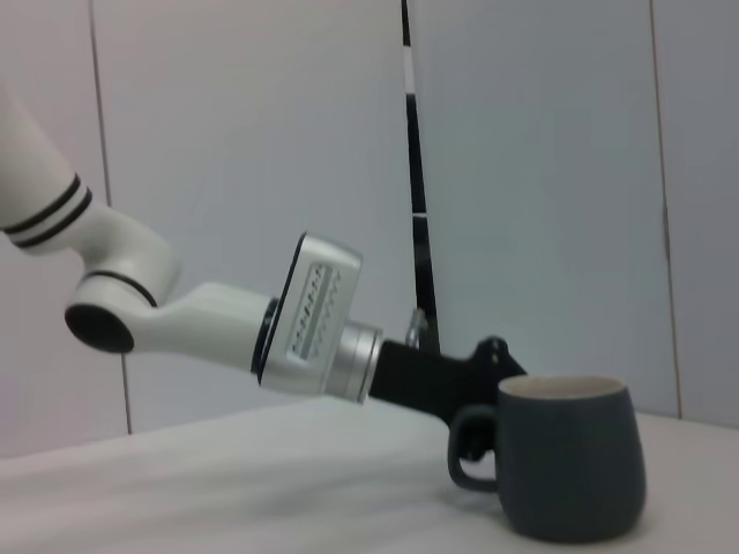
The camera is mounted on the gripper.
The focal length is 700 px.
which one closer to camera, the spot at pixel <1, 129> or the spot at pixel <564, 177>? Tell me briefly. The spot at pixel <1, 129>.
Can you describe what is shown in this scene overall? A jointed robot arm reaches in from the left, with its black gripper at the handle side of a dark grey mug. The mug stands on a pale surface in front of a wall of light panels with visible seams.
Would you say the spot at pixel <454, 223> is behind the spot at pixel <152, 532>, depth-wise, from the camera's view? Yes
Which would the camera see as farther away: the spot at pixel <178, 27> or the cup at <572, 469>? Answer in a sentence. The spot at pixel <178, 27> is further.
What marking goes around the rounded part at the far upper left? Two black bands
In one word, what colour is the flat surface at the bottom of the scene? White
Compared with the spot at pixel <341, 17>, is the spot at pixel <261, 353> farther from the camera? No
